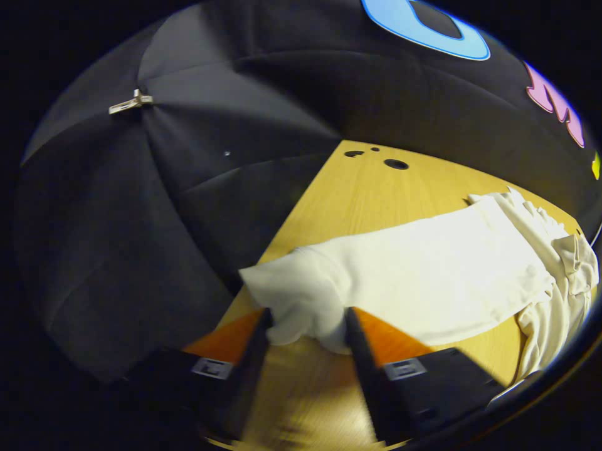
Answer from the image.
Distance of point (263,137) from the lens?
426mm

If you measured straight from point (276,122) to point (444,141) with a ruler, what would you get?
413mm

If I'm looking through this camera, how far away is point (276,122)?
411mm

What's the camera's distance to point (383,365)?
61mm

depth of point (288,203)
537mm

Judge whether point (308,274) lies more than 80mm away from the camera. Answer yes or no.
Yes

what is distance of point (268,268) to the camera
167mm

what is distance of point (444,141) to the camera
356mm

